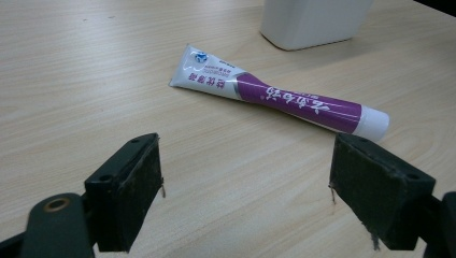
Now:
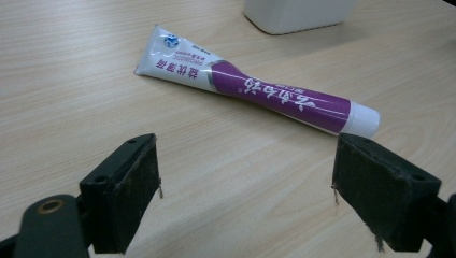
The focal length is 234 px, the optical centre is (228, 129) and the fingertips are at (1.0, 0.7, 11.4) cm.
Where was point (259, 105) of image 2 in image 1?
[279, 111]
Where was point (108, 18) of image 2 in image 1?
[143, 40]
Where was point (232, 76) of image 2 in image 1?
[255, 86]
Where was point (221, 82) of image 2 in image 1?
[245, 90]
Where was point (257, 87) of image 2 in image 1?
[277, 94]
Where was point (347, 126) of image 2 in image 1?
[359, 127]
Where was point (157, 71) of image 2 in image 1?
[189, 83]
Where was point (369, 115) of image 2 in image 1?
[379, 117]
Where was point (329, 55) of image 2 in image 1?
[341, 67]
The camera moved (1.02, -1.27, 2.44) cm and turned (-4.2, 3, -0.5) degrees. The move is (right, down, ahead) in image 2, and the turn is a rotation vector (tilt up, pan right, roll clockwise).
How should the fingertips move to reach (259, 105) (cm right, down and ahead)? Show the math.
In image 1: (279, 111)
Lens distortion: small
With the camera's turn undone = (279, 111) rotated by (4.2, -3, 0.5) degrees = (267, 94)
Disparity in y = 94 - 105 = -11 px
Pixels from centre = 94 - 129 = -35 px
Depth = (focal length · move down - pixels from centre · move ahead) / disparity = (234 · (-1.27) - (-35) · 2.44) / (-11) = (-297.18 - (-85.4)) / (-11) = -211.78 / (-11) = 19.3 cm
Right of the camera = (x - centre x) · depth / focal length = (259 - 228) · 19.3 / 234 = 2.6 cm
Down from the camera = (y - centre y) · depth / focal length = (105 - 129) · 19.3 / 234 = -2.0 cm
Offset = (right, down, depth) - fingertips = (2.6, -2.0, 19.3) - (1.0, 0.7, 11.4) = (1.6, -2.7, 7.9) cm
Between the fingers? no
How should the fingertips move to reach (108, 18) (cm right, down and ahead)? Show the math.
In image 1: (143, 40)
Lens distortion: small
With the camera's turn undone = (143, 40) rotated by (4.2, -3, 0.5) degrees = (127, 17)
Disparity in x = 127 - 108 = 19 px
Pixels from centre = 127 - 228 = -101 px
Depth = (focal length · move right - pixels from centre · move ahead) / disparity = (234 · 1.02 - (-101) · 2.44) / 19 = (238.68 - (-246.44)) / 19 = 485.12 / 19 = 25.5 cm
Right of the camera ≈ -13.2 cm
Down from the camera ≈ -12.2 cm
Offset = (right, down, depth) - fingertips = (-13.2, -12.2, 25.5) - (1.0, 0.7, 11.4) = (-14.2, -12.9, 14.1) cm
Between the fingers? no
